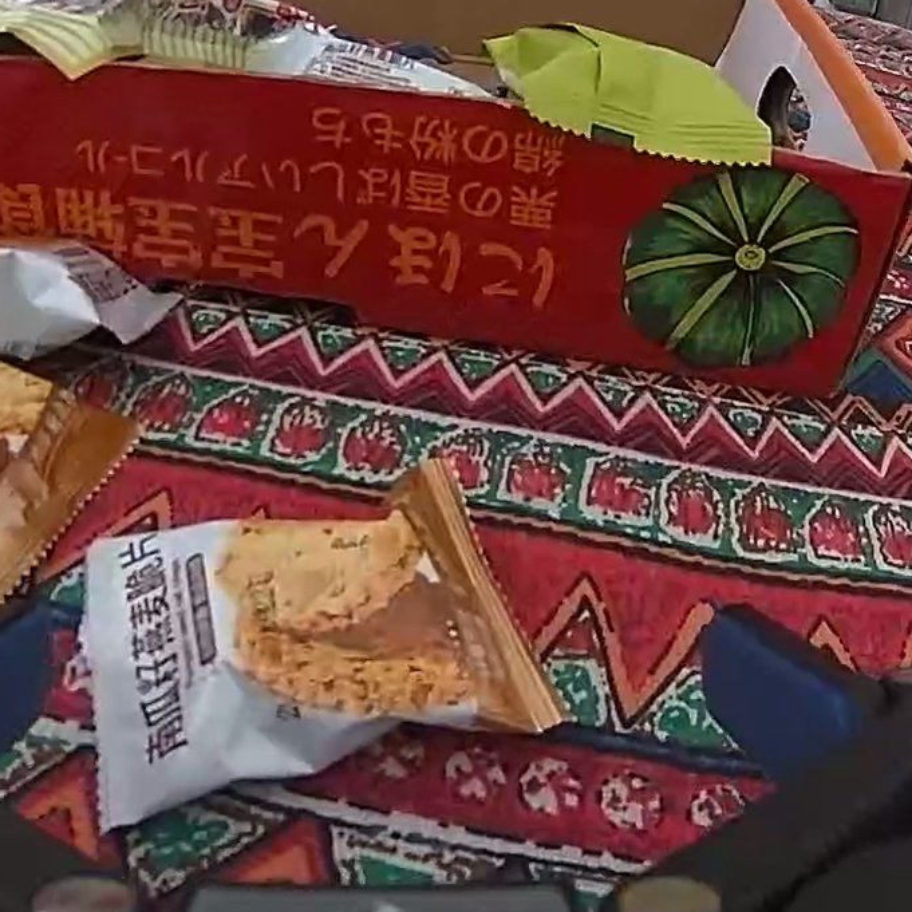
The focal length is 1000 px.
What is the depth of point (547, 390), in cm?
24.5
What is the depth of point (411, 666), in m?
0.156
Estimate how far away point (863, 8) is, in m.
1.670
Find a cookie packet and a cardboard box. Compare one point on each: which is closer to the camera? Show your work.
Cookie packet: pixel (256, 647), depth ≈ 15.6 cm
Cardboard box: pixel (427, 212), depth ≈ 23.4 cm
Comparison: 15.6 < 23.4
Answer: cookie packet
